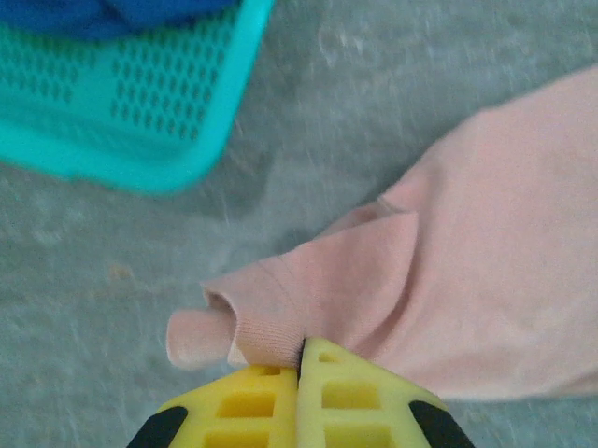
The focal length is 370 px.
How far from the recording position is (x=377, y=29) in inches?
10.90

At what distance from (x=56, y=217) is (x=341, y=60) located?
0.24m

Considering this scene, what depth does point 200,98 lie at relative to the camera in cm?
27.0

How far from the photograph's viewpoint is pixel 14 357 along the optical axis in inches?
10.30

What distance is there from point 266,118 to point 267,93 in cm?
1.9

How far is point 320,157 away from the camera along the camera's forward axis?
271mm

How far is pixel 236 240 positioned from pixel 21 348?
17.3 cm

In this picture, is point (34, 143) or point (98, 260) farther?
point (98, 260)

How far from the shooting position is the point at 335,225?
0.26m

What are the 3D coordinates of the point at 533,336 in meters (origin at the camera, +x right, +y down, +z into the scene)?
(0.155, 0.073, 0.237)

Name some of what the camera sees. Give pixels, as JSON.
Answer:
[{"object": "ribbed hem", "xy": [266, 322]}]

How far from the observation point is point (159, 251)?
0.874 ft

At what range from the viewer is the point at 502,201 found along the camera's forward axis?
24.8cm

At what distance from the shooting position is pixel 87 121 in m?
0.27

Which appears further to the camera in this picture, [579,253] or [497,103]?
[497,103]

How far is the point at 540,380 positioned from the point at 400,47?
9.97 inches

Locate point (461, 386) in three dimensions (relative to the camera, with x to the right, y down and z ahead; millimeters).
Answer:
(107, 104, 234)

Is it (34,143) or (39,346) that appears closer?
(34,143)
